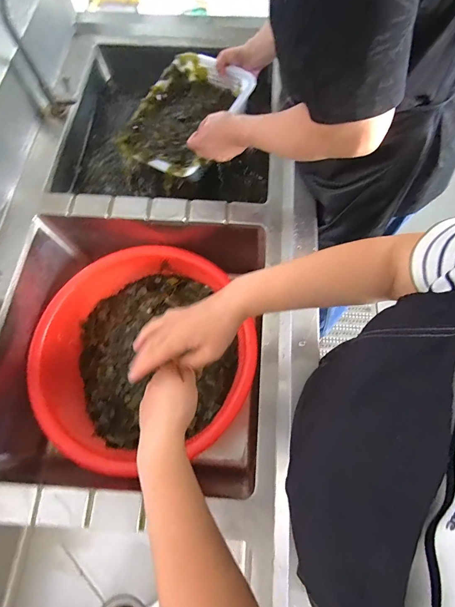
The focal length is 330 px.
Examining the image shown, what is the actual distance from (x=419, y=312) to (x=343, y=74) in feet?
0.894

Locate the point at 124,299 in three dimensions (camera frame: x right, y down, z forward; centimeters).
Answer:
(-25.6, -1.6, 84.3)

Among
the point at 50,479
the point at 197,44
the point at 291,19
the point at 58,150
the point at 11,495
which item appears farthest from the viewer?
the point at 197,44

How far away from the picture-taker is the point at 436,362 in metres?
0.230

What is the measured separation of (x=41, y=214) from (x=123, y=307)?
0.268m

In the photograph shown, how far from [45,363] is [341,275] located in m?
0.658

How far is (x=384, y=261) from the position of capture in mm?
353

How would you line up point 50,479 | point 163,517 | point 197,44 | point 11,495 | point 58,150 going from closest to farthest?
point 163,517 < point 11,495 < point 50,479 < point 58,150 < point 197,44

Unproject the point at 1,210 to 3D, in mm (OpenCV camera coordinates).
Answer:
(-472, -200, 709)

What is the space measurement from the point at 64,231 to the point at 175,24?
0.657 m

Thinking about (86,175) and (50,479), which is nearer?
(50,479)

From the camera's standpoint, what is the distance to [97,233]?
2.635ft

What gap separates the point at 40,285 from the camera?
76.9cm

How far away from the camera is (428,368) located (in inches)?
9.18

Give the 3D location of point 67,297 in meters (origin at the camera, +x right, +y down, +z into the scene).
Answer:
(-0.373, -0.018, 0.801)

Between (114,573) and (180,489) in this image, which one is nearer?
(180,489)

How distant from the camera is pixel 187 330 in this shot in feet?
1.248

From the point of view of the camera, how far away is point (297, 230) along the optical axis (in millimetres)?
645

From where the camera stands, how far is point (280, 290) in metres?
0.383

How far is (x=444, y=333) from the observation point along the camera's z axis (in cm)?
22.3

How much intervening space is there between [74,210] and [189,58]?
0.449 metres

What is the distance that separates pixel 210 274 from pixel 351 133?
0.471m

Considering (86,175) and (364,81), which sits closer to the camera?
(364,81)
